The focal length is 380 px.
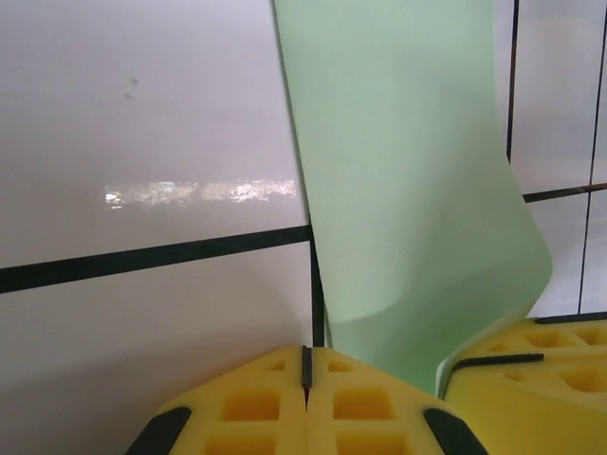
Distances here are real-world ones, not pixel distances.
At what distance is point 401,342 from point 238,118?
86 mm

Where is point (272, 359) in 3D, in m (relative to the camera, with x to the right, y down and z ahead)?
(-0.006, 0.029, 0.083)

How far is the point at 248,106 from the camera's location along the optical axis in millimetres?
80

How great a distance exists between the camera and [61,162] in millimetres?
61

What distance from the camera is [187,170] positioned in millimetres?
74

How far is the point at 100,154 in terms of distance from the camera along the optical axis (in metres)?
0.064

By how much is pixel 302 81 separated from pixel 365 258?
0.050 meters

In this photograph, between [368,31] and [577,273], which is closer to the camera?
[368,31]

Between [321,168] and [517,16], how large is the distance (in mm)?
114

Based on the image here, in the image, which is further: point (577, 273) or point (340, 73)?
point (577, 273)

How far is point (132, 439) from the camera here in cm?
7.3

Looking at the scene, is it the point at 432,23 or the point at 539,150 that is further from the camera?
the point at 539,150

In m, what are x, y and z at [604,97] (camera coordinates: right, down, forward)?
(0.169, -0.074, 0.208)

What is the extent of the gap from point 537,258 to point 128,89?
0.184m

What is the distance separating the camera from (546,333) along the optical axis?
108 millimetres

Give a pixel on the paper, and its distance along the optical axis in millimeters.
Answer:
(408, 190), 115 millimeters

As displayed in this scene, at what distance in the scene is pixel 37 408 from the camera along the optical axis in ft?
0.207

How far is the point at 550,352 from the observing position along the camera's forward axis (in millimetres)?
98
